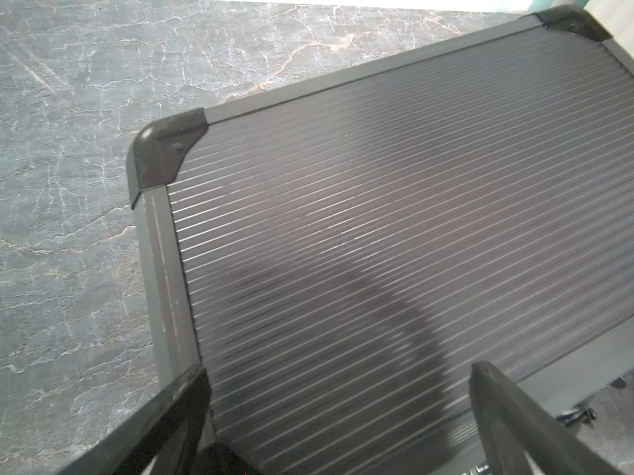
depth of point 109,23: 32.2 cm
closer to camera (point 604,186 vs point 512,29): point 604,186
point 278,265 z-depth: 12.8 cm
